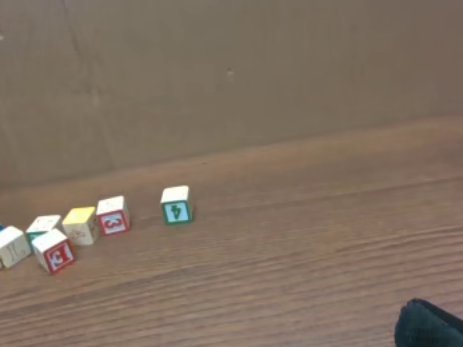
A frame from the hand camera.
fingertip-to-green-faced cube at column 176, row 210 lateral offset (cm; positive means right) ... -1.7
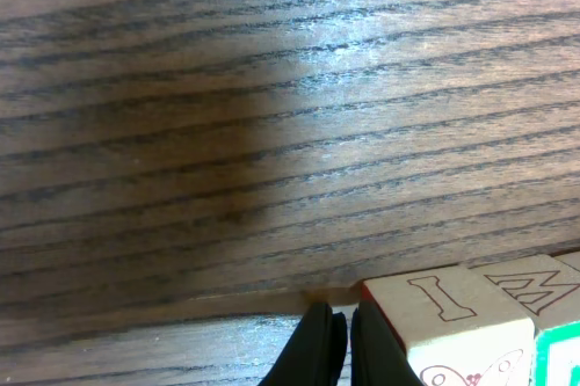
fingertip-to-butterfly block at column 464, row 332 lateral offset (cm; positive means right) ... 2.9
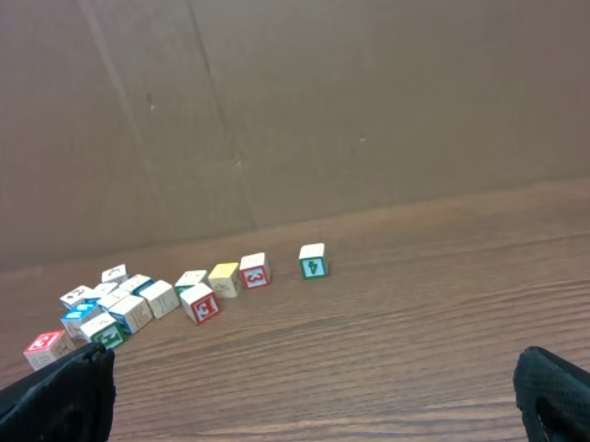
fingertip-to-butterfly cube at column 198, row 298 lateral offset (cm; positive means right) ... -14.1
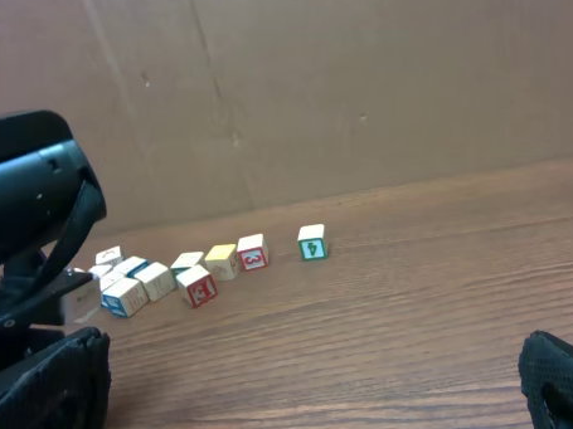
fingertip-to-green-faced cube at column 312, row 248 lateral offset (cm; use signs: + is right) ... -1.7
